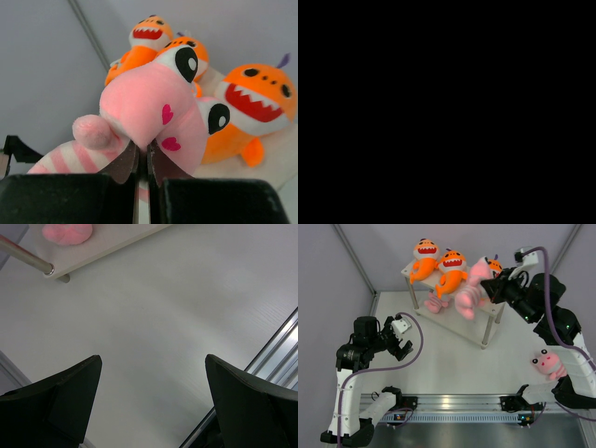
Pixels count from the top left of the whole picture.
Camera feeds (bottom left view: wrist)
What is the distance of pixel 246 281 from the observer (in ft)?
1.337

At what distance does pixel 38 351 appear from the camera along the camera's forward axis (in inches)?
19.70

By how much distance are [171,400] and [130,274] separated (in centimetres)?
32.4

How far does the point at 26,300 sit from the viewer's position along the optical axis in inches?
20.37

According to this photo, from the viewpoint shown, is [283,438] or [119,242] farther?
[119,242]

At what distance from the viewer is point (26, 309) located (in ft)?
1.692

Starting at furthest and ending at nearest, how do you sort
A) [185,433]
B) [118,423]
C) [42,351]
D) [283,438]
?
[42,351] → [118,423] → [185,433] → [283,438]

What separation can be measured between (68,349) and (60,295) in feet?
0.490

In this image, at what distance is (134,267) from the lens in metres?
0.460

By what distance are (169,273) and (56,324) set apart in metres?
0.330

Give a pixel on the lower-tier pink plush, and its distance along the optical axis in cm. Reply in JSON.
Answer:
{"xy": [67, 231], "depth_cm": 37.1}

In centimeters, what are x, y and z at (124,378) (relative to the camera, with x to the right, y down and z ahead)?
(-6.6, 10.6, 44.9)

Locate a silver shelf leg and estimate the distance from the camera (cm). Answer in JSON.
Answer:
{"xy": [28, 256], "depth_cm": 36.9}

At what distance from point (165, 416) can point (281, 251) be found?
45.3 centimetres

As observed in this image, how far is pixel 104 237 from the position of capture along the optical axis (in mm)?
412

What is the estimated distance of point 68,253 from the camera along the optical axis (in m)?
0.426

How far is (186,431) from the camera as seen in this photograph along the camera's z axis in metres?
0.416

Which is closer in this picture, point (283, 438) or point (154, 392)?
point (283, 438)

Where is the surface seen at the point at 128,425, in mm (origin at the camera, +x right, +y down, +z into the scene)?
(-55, 218, 441)
